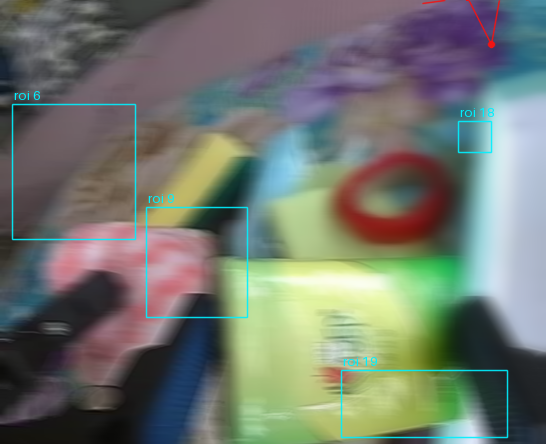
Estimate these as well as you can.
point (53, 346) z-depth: 150mm
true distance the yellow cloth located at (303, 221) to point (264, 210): 22mm
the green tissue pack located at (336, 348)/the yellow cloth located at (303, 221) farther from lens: the yellow cloth
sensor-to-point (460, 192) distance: 239mm
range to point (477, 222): 187mm
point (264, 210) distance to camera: 260mm
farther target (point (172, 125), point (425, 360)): point (172, 125)
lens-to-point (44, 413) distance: 346mm
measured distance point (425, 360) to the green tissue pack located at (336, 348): 24mm
